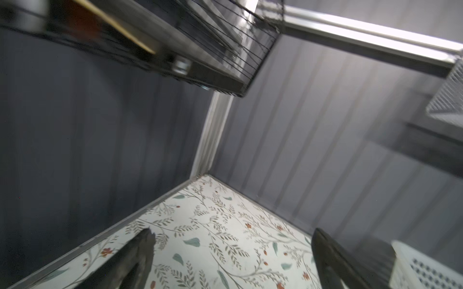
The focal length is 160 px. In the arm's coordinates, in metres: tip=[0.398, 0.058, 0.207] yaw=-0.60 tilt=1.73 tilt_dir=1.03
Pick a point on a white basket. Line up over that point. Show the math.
White basket: at (413, 278)
Spot straight below the gripper: below the image
Gap right in the image ≈ 0.343 m
Gap up in the image ≈ 0.115 m
Image right, in the arm's axes = (cos(yaw), sin(yaw)) = (cos(-0.60), sin(-0.60)) = (0.825, -0.565)
Image up, in the arm's axes = (-sin(yaw), cos(yaw)) = (0.565, 0.825)
Move = gap right * image right + gap up * image up = 0.343 * (0.825, -0.565) + 0.115 * (0.565, 0.825) = (0.348, -0.099) m
Goal = tip + move = (0.398, 0.058) + (0.348, -0.099) = (0.746, -0.041) m
Distance to move = sqrt(0.348^2 + (-0.099)^2) = 0.362 m
Lined up before moving (within 0.02 m)? 0.362 >= 0.02, so no
